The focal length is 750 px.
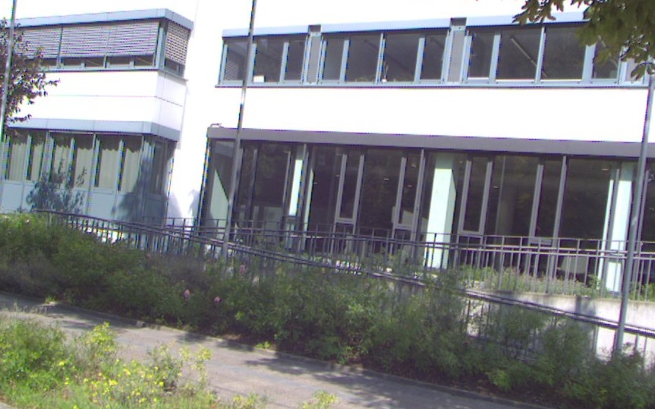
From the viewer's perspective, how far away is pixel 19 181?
23.3 meters

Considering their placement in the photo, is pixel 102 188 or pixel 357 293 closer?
pixel 357 293

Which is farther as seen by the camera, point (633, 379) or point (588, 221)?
point (588, 221)

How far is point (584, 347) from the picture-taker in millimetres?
8927

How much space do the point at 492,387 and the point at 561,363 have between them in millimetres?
860

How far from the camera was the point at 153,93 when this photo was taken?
67.5 ft

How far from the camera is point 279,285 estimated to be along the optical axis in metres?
11.3

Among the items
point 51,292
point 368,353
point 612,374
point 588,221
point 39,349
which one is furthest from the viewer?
point 588,221

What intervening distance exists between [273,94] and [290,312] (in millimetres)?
11359

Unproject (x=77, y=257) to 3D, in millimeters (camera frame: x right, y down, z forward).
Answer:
(-4536, 935, 13452)

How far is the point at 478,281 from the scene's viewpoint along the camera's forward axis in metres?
15.1

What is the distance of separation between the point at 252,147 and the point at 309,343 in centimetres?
1404

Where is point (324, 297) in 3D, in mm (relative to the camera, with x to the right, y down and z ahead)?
(-47, 1404, 11640)

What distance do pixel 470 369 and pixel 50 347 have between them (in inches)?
197

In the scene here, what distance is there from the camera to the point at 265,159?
24.2 metres

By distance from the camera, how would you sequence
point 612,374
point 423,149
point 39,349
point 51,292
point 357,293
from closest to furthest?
point 39,349 < point 612,374 < point 357,293 < point 51,292 < point 423,149

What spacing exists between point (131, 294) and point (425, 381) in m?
5.10

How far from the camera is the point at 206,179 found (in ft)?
70.9

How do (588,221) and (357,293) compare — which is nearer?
(357,293)

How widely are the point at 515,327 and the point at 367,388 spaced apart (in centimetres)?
243

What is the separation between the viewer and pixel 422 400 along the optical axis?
822cm

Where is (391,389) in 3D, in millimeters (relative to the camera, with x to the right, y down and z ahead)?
(753, 2118, 8783)

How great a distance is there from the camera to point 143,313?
11806 mm
